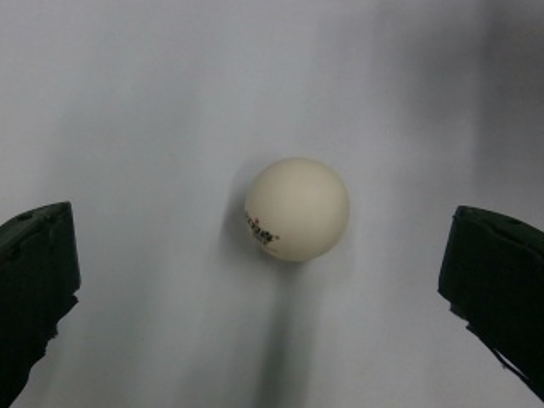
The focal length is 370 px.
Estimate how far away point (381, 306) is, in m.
0.152
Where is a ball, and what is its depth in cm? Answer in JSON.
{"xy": [296, 209], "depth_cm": 12.7}
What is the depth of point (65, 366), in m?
0.147
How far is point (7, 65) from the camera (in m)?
0.191
